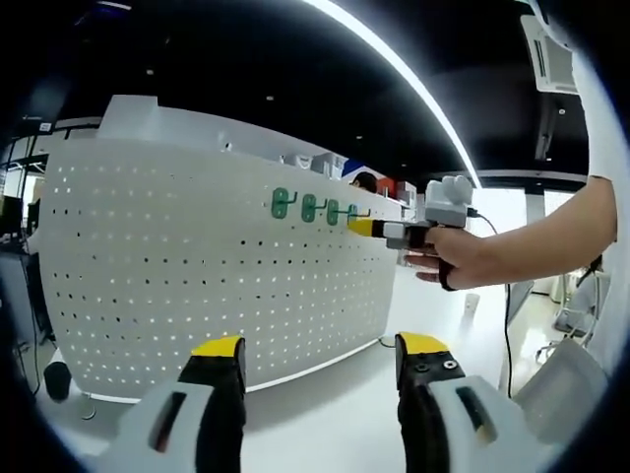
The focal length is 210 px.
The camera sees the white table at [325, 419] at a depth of 0.232 meters.
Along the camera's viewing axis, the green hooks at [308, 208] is 0.324 meters out.
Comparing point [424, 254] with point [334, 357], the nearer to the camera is point [424, 254].
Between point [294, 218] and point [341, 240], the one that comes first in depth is point [294, 218].
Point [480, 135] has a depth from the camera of 2.400 meters.
